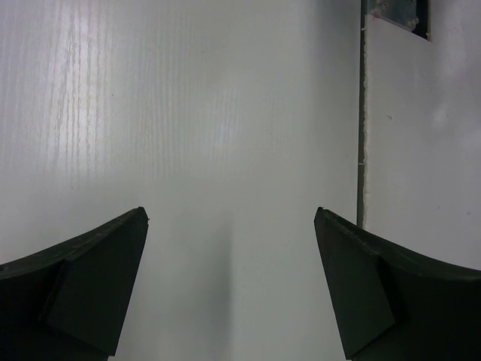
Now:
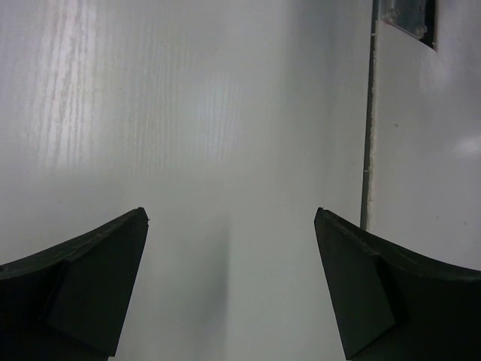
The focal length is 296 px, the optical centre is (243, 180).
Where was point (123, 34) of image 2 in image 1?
[114, 44]
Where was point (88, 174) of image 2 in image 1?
[85, 176]
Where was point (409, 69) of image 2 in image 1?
[403, 61]
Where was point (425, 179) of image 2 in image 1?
[424, 170]
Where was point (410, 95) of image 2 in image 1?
[404, 87]
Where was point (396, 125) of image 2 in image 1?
[390, 118]
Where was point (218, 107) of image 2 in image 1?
[208, 108]
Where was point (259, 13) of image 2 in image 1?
[245, 15]
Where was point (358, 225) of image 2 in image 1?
[356, 219]
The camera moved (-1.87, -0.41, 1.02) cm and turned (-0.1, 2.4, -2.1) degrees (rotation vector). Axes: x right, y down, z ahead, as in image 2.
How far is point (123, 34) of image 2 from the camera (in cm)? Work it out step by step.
Same point in image 1: (114, 44)
Lens distortion: small
With the camera's turn undone = (114, 44) rotated by (0.1, -2.4, 2.1) degrees = (104, 36)
Shift in x = 104 − 123 = -19 px
Pixels from centre = 104 − 243 = -139 px
Depth = (focal length × move right − pixels from centre × move ahead) / shift = (296 × (-1.87) − (-139) × 1.02) / (-19) = (-553.52 − (-141.78)) / (-19) = -411.74 / (-19) = 21.7 cm
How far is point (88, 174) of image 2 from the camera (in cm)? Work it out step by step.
Same point in image 1: (85, 176)
Lens distortion: small
With the camera's turn undone = (85, 176) rotated by (0.1, -2.4, 2.1) degrees = (69, 169)
Shift in x = 69 − 88 = -19 px
Pixels from centre = 69 − 243 = -174 px
Depth = (focal length × move right − pixels from centre × move ahead) / shift = (296 × (-1.87) − (-174) × 1.02) / (-19) = (-553.52 − (-177.48)) / (-19) = -376.04 / (-19) = 19.8 cm
